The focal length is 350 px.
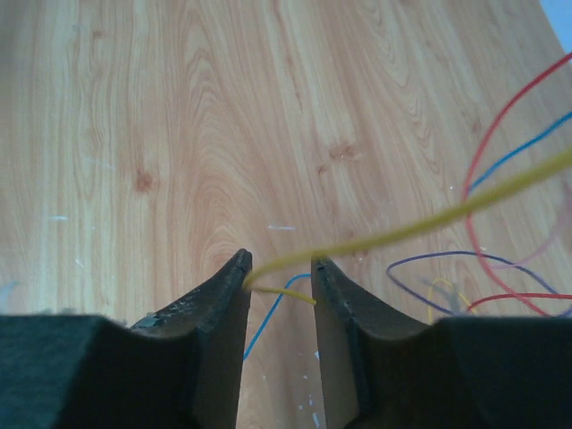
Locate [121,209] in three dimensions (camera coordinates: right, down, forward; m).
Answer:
(-0.110, -0.002, 0.234)

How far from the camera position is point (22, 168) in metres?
0.223

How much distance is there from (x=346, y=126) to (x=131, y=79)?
18.6 centimetres

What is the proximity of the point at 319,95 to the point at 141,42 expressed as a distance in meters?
0.159

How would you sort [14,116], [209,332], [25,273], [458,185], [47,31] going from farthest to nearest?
[458,185]
[47,31]
[14,116]
[25,273]
[209,332]

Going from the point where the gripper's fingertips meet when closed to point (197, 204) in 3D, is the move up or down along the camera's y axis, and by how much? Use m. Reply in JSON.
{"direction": "up", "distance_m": 0.025}

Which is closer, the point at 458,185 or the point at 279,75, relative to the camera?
the point at 279,75

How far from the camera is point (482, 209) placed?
343 millimetres

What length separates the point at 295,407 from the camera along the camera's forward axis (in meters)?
0.226

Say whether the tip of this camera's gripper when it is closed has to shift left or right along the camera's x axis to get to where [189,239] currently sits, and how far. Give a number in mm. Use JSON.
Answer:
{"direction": "left", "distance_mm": 59}

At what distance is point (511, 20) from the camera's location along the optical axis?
491 millimetres

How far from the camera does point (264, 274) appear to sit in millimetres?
246

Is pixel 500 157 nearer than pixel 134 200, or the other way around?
pixel 134 200

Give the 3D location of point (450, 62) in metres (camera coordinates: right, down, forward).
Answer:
(0.200, -0.179, 0.411)

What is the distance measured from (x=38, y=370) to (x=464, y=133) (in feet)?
1.372

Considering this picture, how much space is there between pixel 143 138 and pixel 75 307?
0.124 metres

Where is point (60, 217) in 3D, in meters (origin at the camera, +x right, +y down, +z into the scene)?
(-0.143, 0.003, 0.220)

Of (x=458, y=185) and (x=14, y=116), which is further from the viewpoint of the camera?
(x=458, y=185)

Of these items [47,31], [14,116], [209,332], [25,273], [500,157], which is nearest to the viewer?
[209,332]

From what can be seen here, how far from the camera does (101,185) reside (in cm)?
23.5

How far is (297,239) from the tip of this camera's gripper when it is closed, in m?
0.120

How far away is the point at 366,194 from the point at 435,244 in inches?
3.05

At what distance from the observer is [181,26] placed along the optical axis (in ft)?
0.992

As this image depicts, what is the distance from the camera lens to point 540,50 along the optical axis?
489mm

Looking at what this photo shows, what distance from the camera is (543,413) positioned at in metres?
0.029

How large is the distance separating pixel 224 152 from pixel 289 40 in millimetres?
146

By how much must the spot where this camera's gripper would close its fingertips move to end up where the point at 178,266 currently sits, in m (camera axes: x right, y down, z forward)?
(-0.064, 0.017, 0.084)
